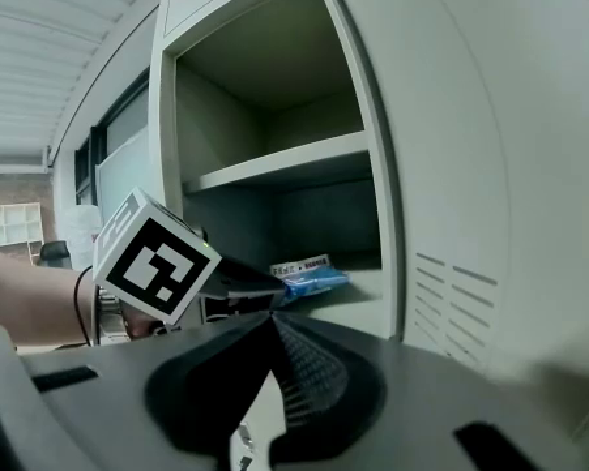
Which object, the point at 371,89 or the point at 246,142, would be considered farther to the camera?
the point at 246,142

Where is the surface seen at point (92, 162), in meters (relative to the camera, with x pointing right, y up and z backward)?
(-2.692, 0.932, -1.737)

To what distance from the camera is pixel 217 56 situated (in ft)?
0.78

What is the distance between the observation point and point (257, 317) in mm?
104

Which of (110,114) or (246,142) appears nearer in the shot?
(246,142)

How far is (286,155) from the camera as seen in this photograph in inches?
8.46

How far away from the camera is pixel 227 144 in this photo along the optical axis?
375 millimetres

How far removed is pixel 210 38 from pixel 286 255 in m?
0.58

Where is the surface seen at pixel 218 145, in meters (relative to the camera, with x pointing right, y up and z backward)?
(-0.146, 0.176, -0.342)

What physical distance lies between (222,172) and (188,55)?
21.4 cm

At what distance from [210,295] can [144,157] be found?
6.151 ft

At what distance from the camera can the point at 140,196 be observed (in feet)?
0.38

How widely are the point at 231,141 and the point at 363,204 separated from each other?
37.8 centimetres

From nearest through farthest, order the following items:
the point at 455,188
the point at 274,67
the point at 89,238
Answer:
the point at 455,188, the point at 274,67, the point at 89,238

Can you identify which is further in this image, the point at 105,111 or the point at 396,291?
the point at 105,111

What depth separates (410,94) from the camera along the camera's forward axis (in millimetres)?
98

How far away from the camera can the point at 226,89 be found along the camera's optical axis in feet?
1.17

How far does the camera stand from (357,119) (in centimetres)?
49.0

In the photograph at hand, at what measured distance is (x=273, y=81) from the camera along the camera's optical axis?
371 millimetres

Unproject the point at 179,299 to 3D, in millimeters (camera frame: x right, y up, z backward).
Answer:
(-79, -47, -123)

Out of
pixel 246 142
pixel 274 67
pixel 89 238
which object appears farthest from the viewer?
pixel 89 238

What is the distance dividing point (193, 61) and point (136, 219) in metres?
0.32

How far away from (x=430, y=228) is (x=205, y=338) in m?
0.14
